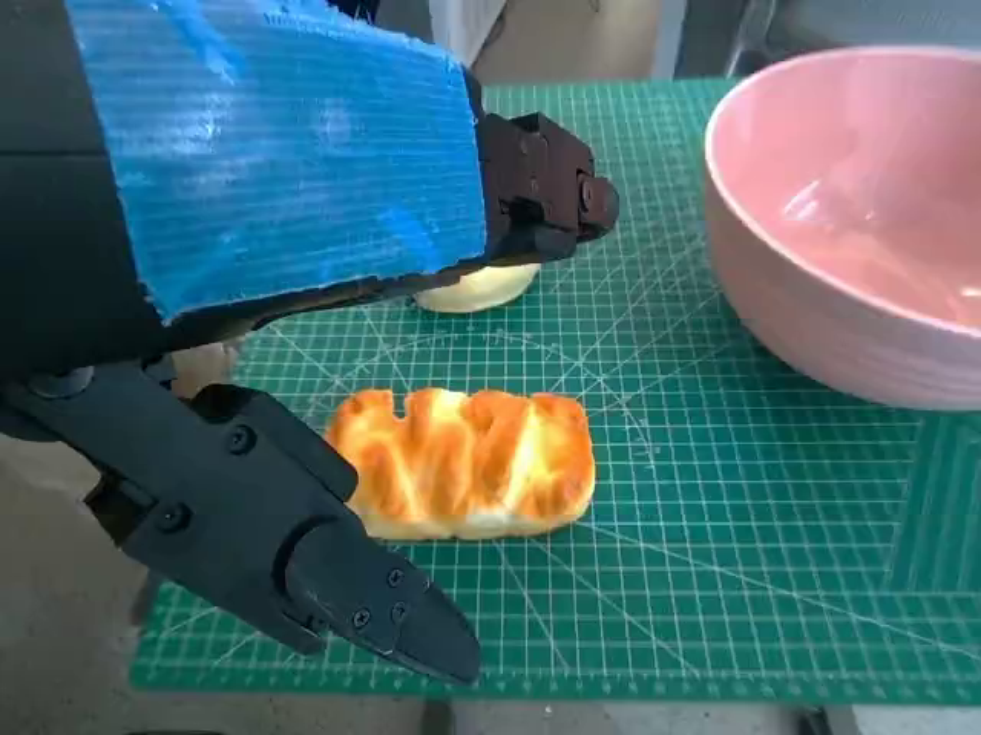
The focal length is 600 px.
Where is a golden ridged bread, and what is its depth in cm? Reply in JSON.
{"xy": [463, 460], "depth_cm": 23.1}
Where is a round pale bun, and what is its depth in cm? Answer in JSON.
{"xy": [475, 287], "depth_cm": 31.1}
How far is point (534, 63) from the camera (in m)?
1.718
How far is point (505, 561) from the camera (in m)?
0.249
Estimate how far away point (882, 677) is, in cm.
21.5
